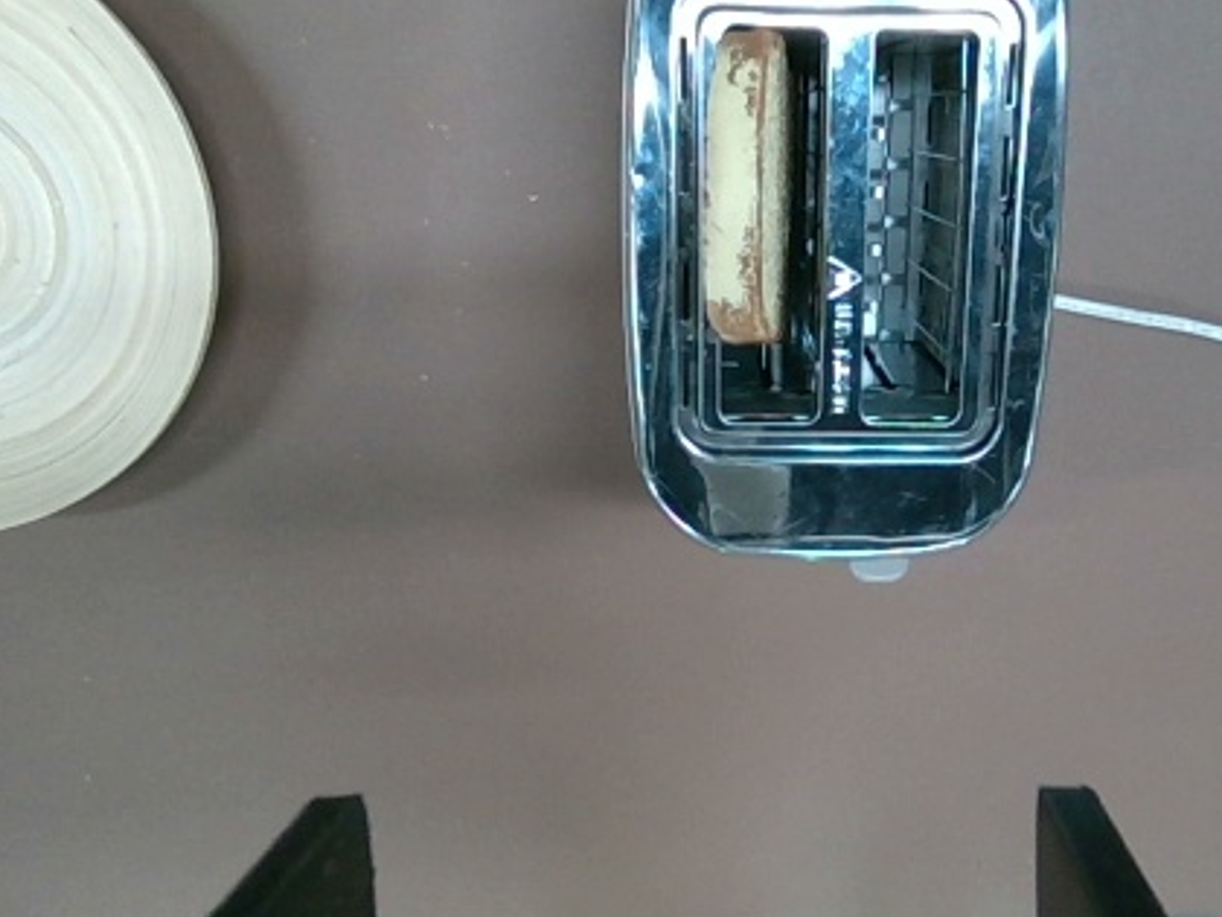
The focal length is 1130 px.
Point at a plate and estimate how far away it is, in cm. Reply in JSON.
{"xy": [27, 199], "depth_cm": 54.1}
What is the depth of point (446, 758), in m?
0.639
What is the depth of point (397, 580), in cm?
61.3
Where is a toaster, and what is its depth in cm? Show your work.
Location: (848, 10)
Endpoints: (625, 203), (1058, 216)
Size in pixels = sqrt((1058 - 625)^2 + (216 - 203)^2) = 433 px
Actual size ≈ 15.3 cm
Distance = focal length * actual size / size in pixels = 1130 * 15.3 / 433 = 39.9 cm
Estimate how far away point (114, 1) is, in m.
0.538
